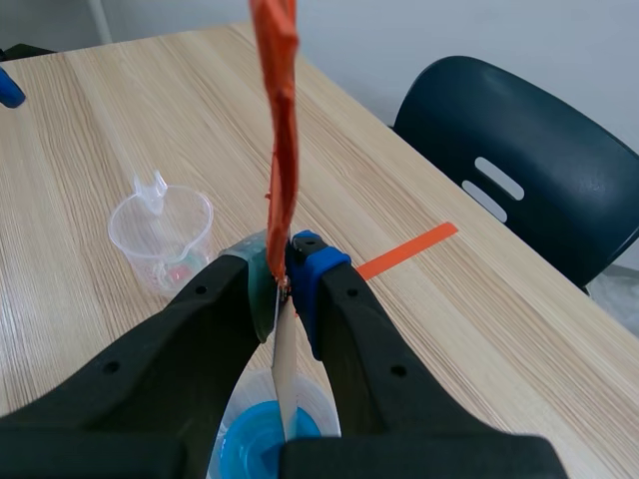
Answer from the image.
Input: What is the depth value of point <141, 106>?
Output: 0.608 m
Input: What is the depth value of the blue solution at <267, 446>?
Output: 0.316 m
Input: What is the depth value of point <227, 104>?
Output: 0.630 m
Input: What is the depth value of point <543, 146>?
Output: 0.591 m
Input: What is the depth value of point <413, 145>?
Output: 0.753 m
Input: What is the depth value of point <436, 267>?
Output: 0.463 m
